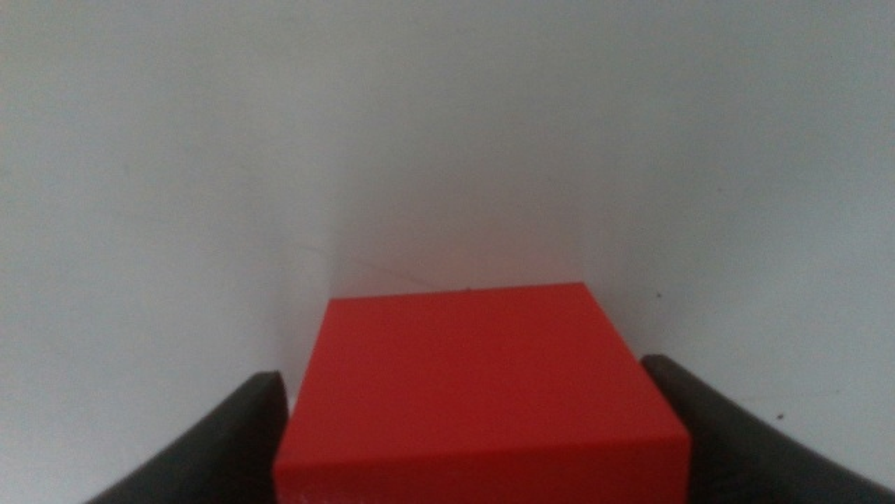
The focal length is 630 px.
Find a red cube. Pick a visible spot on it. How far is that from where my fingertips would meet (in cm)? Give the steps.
Where the fingertips would meet: pixel (468, 417), depth ≈ 11.9 cm
Red cube: pixel (480, 398), depth ≈ 9.0 cm
Forward = object depth - fingertip depth = 9.0 - 11.9 = -2.9 cm
Right of the fingertips ≈ 0.1 cm
Down from the fingertips ≈ -1.0 cm
Distance = sqrt(forward^2 + right^2 + down^2) = sqrt((-2.9)^2 + 0.1^2 + (-1.0)^2) = 3.1 cm
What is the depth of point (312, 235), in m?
0.12
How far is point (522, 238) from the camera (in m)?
0.12
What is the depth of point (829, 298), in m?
0.13
